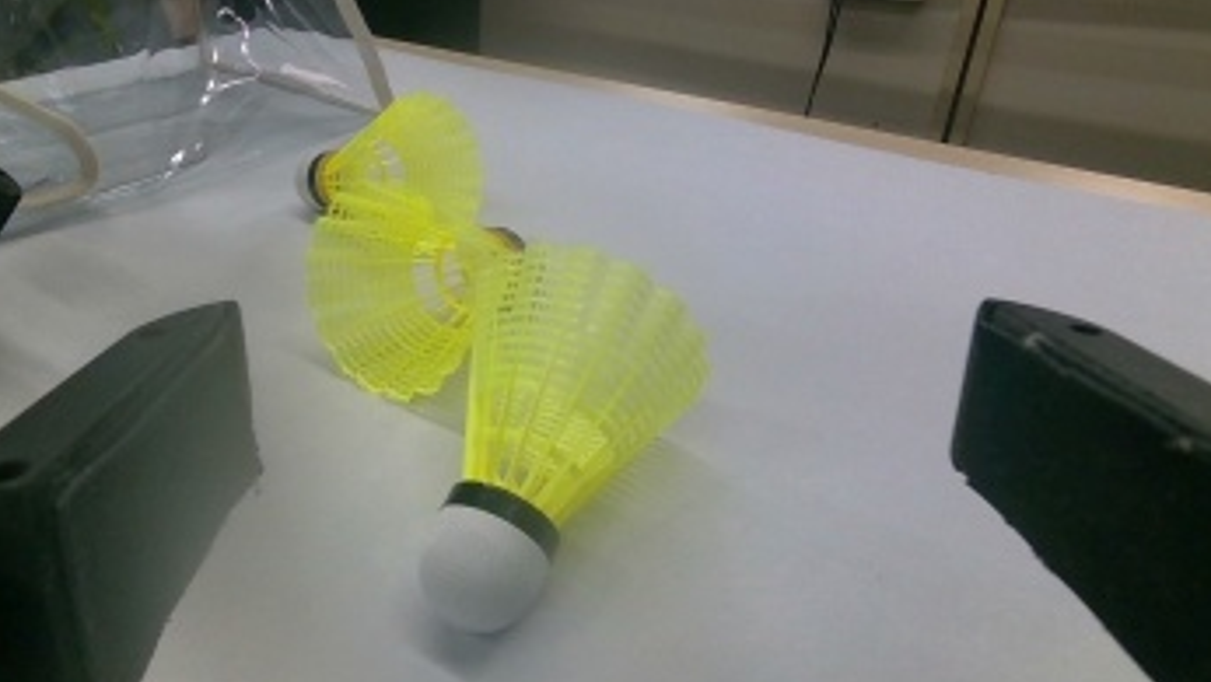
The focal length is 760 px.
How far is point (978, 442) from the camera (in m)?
0.09
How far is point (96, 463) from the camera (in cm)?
6.2
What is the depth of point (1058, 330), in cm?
8.5
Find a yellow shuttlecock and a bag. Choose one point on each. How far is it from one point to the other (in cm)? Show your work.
Yellow shuttlecock: at (589, 341), depth: about 17.6 cm
Bag: at (183, 8), depth: about 39.6 cm
Gap across the image: about 25.1 cm
Depth gap = 39.6 - 17.6 = 22.0 cm
Total distance = sqrt(gap across the image^2 + depth gap^2) = sqrt(25.1^2 + 22.0^2) = 33.4 cm
